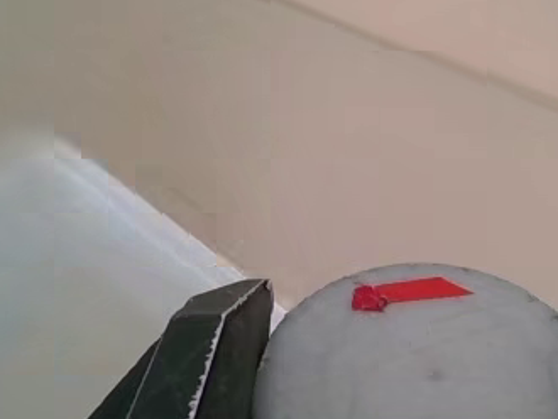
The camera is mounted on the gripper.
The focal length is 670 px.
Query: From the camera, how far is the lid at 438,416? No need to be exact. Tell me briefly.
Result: Approximately 0.07 m.
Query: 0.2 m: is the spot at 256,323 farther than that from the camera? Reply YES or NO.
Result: NO
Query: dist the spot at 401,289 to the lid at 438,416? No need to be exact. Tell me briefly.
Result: Around 0.02 m, point to point.
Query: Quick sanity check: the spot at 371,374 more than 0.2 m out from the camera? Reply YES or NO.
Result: NO
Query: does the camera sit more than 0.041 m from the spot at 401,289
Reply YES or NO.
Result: YES
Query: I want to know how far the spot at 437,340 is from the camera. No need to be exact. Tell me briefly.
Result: Estimated at 0.08 m.
